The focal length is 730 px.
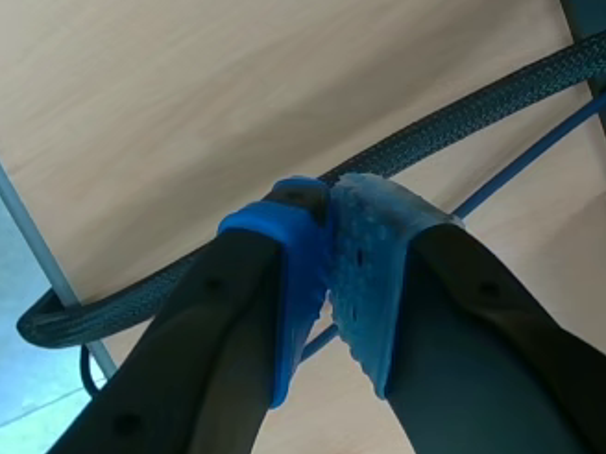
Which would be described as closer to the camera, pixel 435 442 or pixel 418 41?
pixel 435 442

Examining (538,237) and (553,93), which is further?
(538,237)

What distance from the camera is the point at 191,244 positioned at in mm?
304

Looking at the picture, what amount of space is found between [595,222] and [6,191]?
25.0cm

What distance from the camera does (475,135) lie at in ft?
0.994

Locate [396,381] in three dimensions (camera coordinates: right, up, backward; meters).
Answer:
(0.014, -0.024, -0.115)

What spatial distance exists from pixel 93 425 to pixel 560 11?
0.277 meters

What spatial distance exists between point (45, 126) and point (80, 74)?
25 mm

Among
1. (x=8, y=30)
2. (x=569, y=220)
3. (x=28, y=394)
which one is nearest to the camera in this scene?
(x=8, y=30)

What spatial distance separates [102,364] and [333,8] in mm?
182

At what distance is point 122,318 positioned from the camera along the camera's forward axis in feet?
0.936

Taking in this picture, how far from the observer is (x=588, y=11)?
287mm

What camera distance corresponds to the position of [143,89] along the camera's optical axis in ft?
0.928

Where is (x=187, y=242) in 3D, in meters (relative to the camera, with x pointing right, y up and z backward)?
(-0.048, -0.006, -0.304)

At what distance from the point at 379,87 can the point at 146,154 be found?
0.098 m

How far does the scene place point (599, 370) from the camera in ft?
0.258

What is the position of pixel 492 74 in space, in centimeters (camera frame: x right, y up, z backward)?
(7.7, 6.3, -29.8)

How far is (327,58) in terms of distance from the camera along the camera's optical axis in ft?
0.947

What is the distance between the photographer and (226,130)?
292mm

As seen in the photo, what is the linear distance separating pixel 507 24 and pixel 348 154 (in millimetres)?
82

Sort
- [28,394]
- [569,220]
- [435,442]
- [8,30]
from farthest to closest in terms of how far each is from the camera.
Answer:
[28,394], [569,220], [8,30], [435,442]

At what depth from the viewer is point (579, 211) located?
0.320 m

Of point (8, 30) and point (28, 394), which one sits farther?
point (28, 394)
